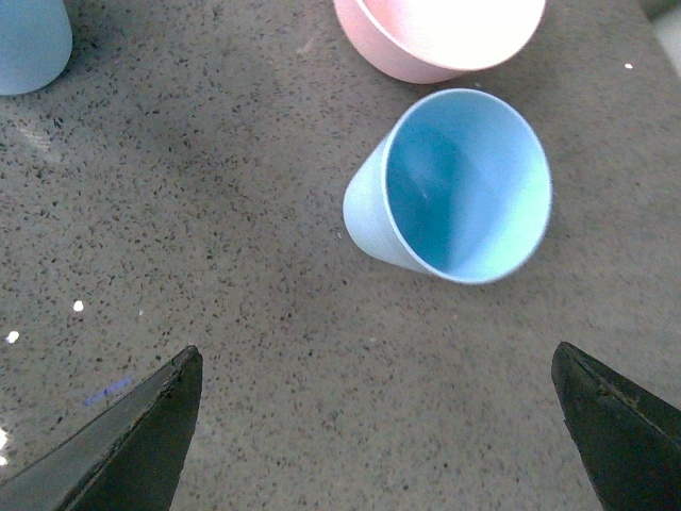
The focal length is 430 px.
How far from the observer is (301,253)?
0.229m

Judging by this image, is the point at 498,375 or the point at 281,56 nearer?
the point at 281,56

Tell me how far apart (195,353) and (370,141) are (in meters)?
0.181

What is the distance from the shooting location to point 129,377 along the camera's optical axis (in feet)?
0.654

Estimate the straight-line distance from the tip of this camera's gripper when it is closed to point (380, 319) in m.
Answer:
0.143

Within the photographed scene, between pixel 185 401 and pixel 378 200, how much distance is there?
0.101m

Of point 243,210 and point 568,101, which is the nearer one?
point 243,210

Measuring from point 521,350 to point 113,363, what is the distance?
237mm

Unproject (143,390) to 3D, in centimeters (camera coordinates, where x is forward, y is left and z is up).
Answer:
(8.0, 3.8, -2.5)

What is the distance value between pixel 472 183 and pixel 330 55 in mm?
108

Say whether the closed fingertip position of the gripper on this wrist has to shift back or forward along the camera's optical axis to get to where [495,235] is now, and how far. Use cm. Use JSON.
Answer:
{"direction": "forward", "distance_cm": 9.0}

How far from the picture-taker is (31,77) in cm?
17.8

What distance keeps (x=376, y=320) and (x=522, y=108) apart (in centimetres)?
17.4

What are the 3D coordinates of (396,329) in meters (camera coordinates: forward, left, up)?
(0.245, -0.032, -0.040)

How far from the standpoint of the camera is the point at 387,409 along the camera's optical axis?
242 millimetres

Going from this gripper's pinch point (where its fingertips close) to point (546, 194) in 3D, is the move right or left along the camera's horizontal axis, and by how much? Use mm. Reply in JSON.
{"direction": "right", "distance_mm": 79}

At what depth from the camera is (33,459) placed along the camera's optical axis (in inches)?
7.33

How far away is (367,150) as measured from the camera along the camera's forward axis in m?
0.243

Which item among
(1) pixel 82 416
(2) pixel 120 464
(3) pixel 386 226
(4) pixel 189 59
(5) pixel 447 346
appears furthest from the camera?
(5) pixel 447 346

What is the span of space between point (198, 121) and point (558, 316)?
0.254 meters

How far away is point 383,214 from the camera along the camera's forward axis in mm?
160

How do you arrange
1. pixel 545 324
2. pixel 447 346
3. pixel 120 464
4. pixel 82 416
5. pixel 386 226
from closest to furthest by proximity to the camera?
1. pixel 120 464
2. pixel 386 226
3. pixel 82 416
4. pixel 447 346
5. pixel 545 324

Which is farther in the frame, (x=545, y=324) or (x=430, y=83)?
(x=545, y=324)

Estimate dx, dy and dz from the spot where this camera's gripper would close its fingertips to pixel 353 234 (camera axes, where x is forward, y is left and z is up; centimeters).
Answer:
(12.2, 0.1, 3.6)

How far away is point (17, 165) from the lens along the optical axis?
188 mm

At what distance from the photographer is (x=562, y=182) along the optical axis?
0.289m

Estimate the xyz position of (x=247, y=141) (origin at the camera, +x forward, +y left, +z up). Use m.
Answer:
(0.221, 0.049, 0.062)
